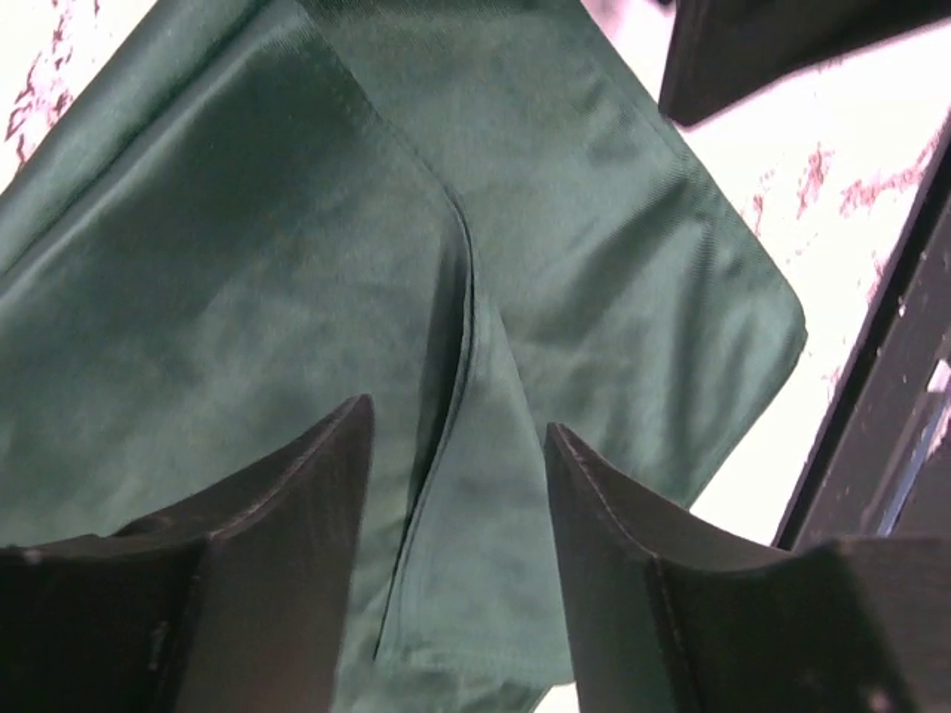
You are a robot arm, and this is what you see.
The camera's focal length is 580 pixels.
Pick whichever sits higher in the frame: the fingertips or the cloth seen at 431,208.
The cloth seen at 431,208.

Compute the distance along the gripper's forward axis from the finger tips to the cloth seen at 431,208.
Around 0.065 metres.

